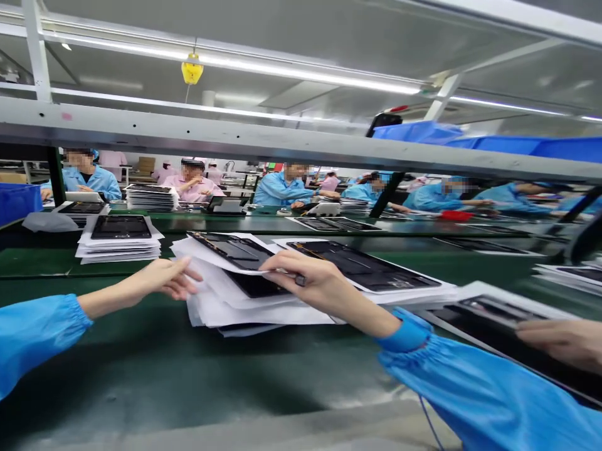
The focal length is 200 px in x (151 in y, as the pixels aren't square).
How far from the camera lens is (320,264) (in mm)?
288

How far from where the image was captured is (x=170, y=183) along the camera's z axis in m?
1.231

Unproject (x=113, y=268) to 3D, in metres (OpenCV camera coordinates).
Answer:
(-0.410, 0.150, 0.349)

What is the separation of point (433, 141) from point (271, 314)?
2.280 feet

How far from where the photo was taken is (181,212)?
106.8 centimetres

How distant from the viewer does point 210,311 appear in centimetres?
27.6

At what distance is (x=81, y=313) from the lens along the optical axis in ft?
0.447

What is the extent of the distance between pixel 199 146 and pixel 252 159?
0.508m

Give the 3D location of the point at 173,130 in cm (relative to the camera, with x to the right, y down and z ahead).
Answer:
(-20.2, -23.4, 30.5)

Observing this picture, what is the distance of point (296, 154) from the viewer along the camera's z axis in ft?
6.011

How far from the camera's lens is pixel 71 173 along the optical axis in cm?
82.2

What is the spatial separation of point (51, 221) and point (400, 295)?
2.863 feet

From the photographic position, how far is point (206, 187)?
56.25 inches

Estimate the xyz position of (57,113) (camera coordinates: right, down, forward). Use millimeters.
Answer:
(-348, -246, 172)

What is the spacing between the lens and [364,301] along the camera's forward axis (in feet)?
0.944

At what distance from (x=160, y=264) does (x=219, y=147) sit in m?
1.524

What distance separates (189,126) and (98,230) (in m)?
0.423
